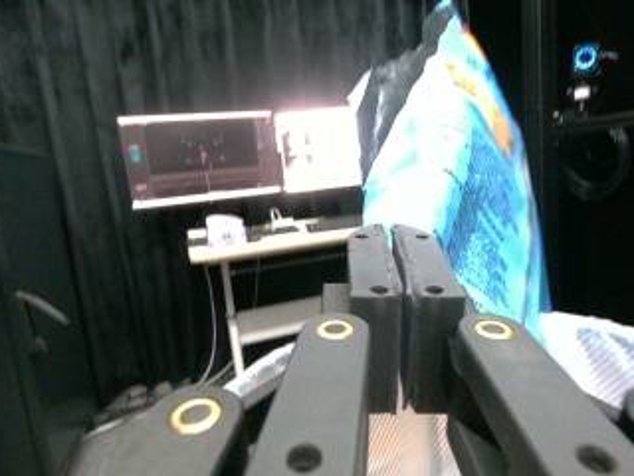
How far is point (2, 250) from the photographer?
119.1cm

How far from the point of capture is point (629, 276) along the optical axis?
123.3 cm

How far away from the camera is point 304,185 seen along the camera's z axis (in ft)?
6.035

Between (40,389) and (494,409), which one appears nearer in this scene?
(494,409)

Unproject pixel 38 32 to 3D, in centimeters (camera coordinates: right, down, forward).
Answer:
(-103.8, -76.8, 167.0)

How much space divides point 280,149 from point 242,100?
33.9 cm

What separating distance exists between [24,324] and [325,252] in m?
1.177

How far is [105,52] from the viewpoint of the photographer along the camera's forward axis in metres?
1.749

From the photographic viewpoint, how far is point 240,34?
6.243ft

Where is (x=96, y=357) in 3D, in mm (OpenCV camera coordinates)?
(-939, 512, 1892)

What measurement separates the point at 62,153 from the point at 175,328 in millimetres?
863

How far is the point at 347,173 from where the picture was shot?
72.89 inches

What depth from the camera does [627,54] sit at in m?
1.138

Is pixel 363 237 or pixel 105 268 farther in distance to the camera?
pixel 105 268

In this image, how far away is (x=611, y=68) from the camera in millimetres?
1182

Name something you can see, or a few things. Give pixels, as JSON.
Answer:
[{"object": "chip bag", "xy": [464, 169]}]

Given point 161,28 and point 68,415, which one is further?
point 161,28

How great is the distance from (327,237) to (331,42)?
1.028m
